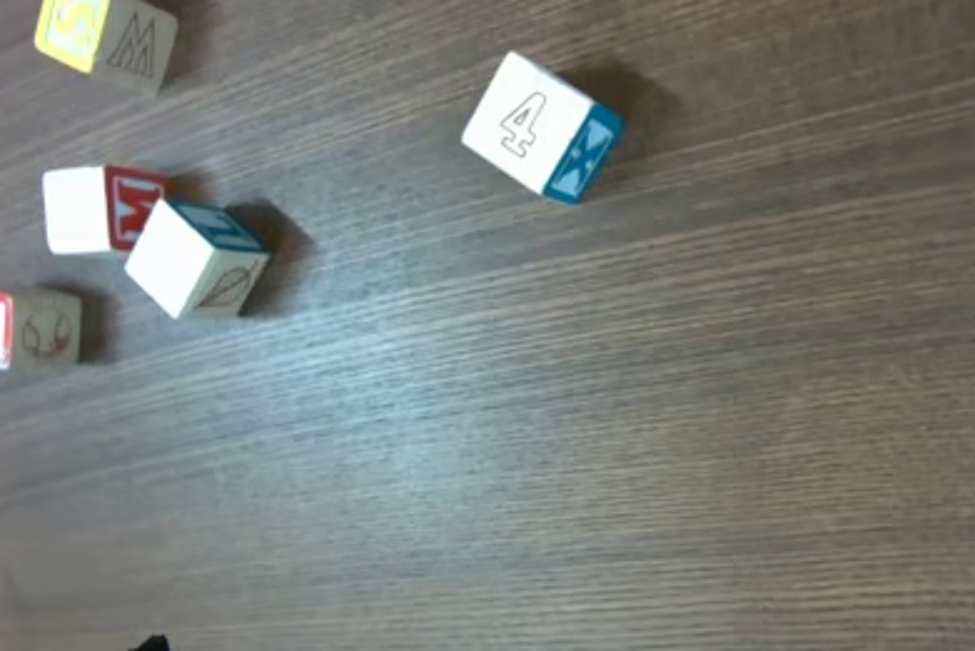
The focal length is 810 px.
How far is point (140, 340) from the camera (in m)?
0.323
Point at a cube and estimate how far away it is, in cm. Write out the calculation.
Pixel: (200, 258)
Edges: (167, 310), (223, 213)
Span in pixels = sqrt((223 - 167)**2 + (310 - 213)**2) = 112 px
Real span ~ 4.0 cm
Distance = focal length * real span / span in pixels = 810 * 4.0 / 112 = 28.9 cm
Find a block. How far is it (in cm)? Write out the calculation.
Pixel: (542, 130)
Edges: (484, 95), (600, 169)
Span in pixels = sqrt((600 - 484)**2 + (169 - 95)**2) = 138 px
Real span ~ 4.1 cm
Distance = focal length * real span / span in pixels = 810 * 4.1 / 138 = 24.1 cm
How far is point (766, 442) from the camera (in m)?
0.244
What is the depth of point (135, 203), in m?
0.293
